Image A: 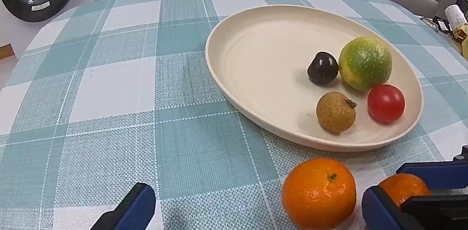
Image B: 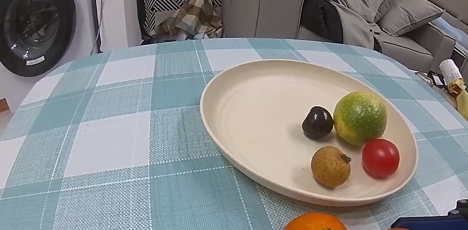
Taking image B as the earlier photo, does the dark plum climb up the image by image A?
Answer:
yes
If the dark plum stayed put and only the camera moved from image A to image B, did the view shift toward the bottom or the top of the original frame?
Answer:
the top
